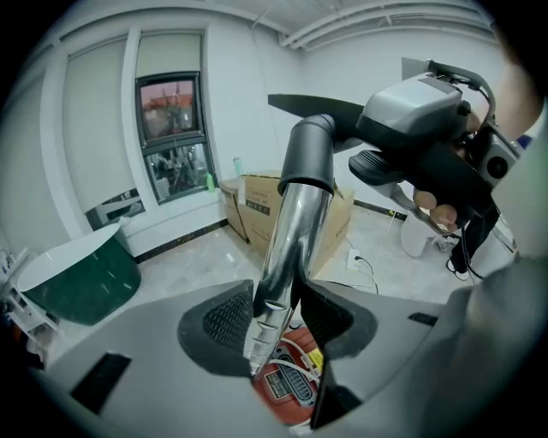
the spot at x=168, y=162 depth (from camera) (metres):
1.135
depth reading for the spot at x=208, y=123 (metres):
1.138
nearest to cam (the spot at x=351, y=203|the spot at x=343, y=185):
spot at x=351, y=203
